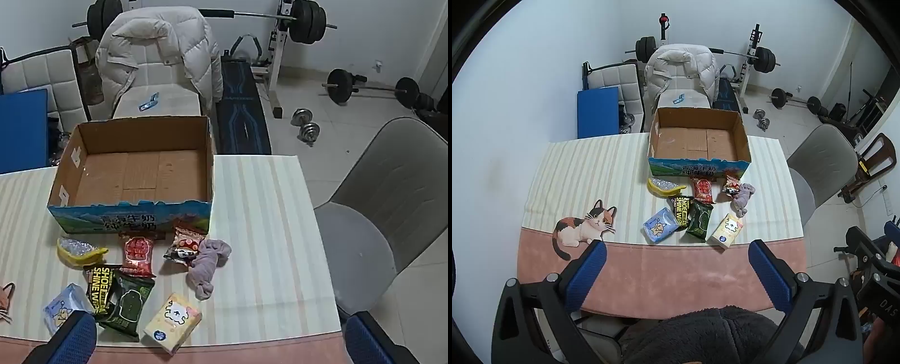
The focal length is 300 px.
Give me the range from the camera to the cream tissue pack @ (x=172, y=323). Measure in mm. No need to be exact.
The camera is 463 millimetres from the cream tissue pack @ (x=172, y=323).
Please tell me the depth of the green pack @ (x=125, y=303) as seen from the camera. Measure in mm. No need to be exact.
It's 473 millimetres away.
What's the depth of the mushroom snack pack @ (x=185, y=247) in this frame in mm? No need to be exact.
I'd say 568 millimetres.
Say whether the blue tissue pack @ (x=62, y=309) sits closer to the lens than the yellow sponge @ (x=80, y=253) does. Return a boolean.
true
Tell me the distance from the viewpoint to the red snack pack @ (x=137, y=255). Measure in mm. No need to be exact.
554 millimetres, roughly.
